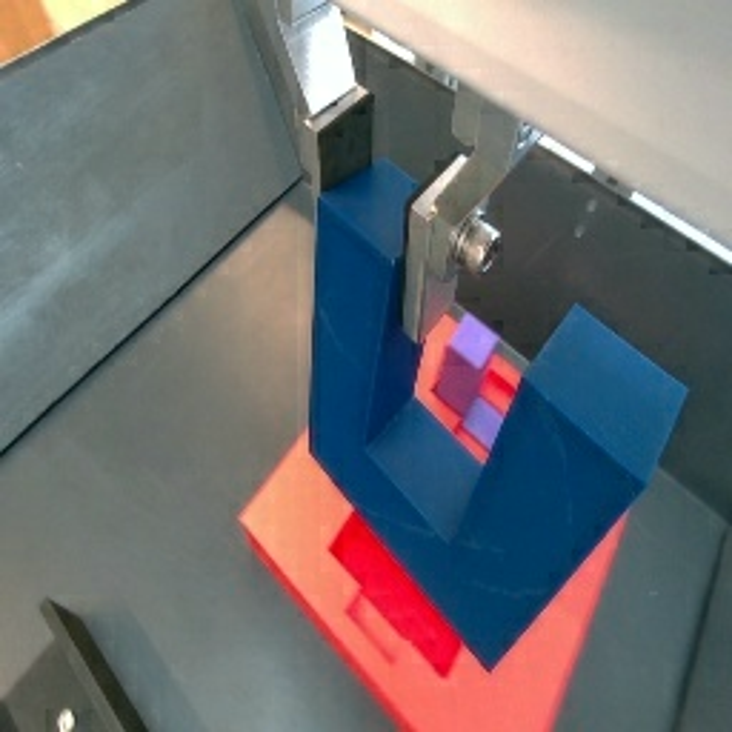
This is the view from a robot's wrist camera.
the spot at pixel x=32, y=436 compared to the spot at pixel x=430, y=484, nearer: The spot at pixel x=430, y=484.
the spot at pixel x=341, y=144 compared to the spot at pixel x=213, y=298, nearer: The spot at pixel x=341, y=144.
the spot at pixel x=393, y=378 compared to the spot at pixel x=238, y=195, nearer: The spot at pixel x=393, y=378.
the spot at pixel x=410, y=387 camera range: 17.1 cm.
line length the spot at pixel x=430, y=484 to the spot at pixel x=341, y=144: 9.2 cm.
